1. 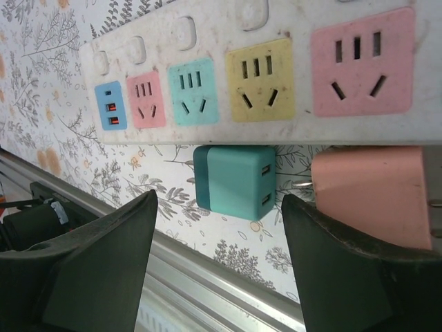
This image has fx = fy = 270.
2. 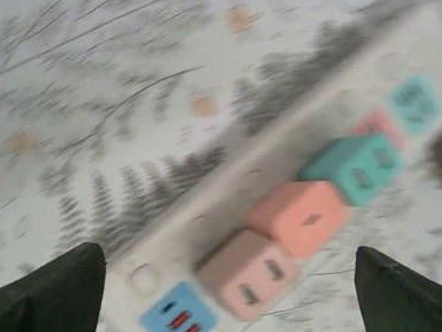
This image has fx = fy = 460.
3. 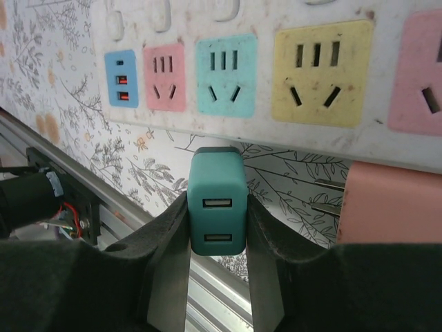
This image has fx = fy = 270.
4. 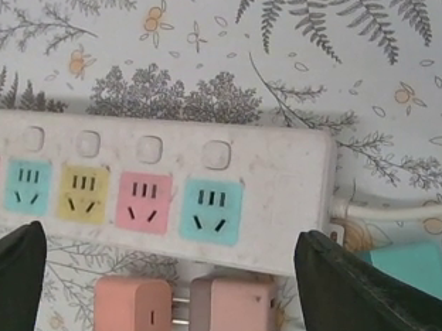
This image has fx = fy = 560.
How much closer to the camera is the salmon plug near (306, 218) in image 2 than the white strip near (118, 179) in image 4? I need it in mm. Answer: 89
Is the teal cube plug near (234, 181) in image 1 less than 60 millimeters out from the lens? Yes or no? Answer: No.
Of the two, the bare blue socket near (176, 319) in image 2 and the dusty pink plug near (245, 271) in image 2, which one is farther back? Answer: bare blue socket
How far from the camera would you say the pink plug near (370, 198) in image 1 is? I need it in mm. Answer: 108
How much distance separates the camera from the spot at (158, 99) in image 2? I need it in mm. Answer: 291
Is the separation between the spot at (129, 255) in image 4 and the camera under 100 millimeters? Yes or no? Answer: No.
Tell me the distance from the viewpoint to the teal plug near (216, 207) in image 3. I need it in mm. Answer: 116
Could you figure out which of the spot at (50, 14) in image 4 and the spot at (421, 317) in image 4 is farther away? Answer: spot at (50, 14) in image 4
